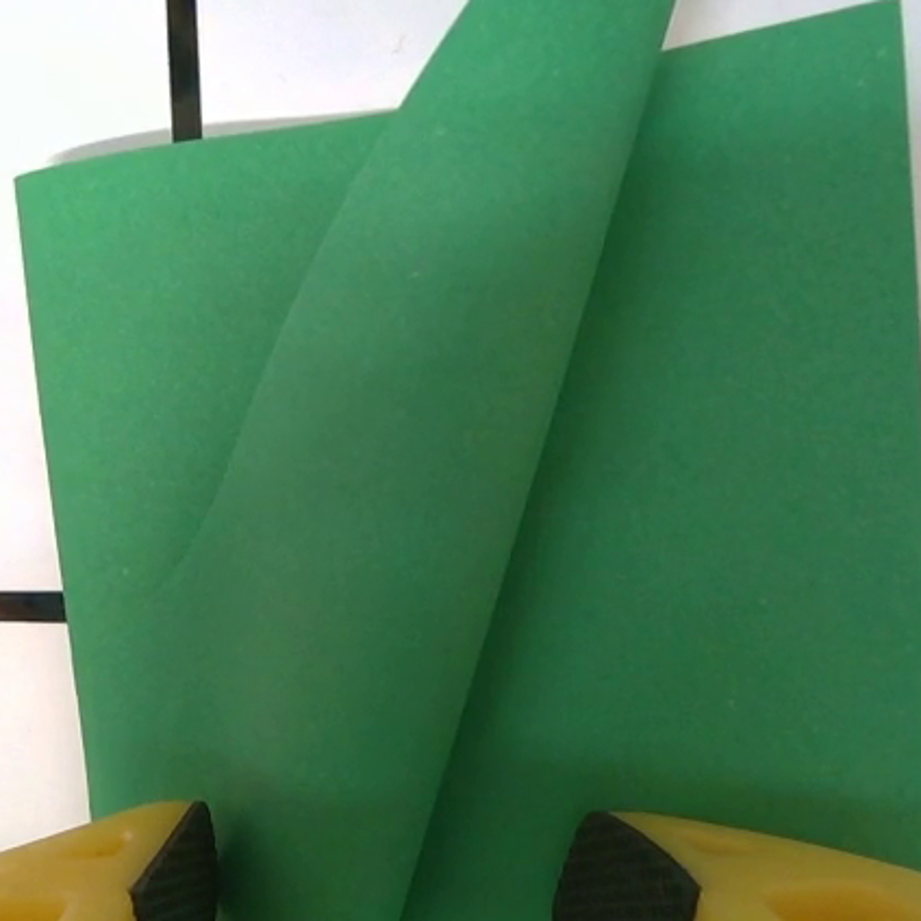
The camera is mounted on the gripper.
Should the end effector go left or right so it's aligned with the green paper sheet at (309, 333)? left
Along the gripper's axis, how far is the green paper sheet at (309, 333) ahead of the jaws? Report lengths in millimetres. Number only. 15
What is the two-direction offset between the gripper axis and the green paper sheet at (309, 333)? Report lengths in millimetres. 10 left and 52 up
